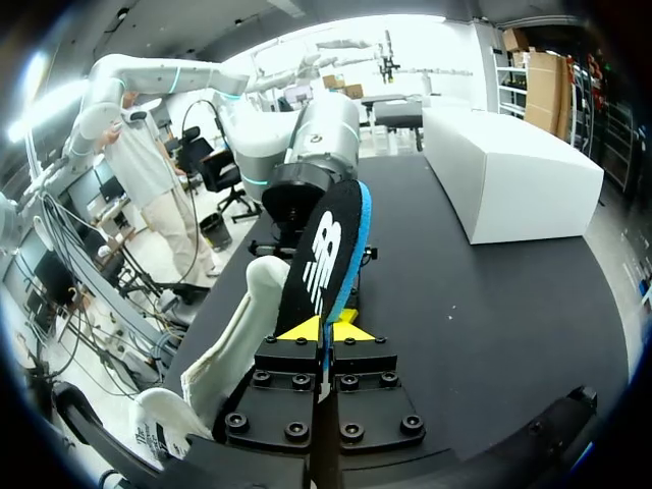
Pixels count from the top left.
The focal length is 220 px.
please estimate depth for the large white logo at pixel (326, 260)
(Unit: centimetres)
12 centimetres

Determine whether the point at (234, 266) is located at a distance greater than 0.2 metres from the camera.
yep

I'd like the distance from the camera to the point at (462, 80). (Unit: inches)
108 inches

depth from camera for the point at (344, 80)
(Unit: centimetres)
326 centimetres

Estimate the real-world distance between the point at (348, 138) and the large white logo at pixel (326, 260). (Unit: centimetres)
22 centimetres

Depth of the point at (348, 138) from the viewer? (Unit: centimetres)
27 centimetres

